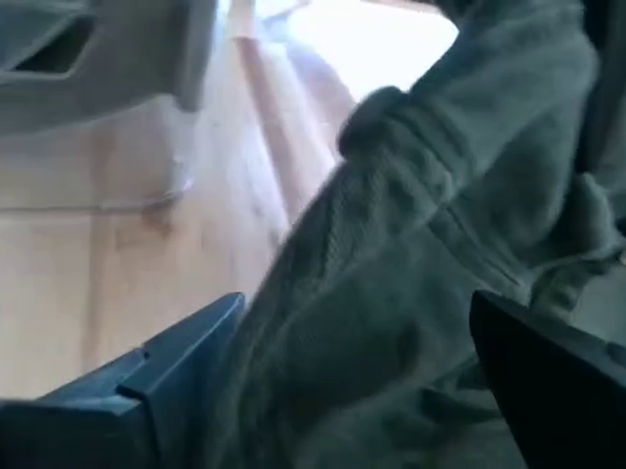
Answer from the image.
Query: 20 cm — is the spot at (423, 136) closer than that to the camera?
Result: Yes
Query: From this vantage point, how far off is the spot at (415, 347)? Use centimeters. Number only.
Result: 10.8
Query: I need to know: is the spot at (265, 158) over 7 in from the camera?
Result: Yes
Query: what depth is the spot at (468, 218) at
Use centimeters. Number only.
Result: 11.3
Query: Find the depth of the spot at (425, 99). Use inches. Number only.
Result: 3.3
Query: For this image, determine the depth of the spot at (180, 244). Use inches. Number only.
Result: 8.2
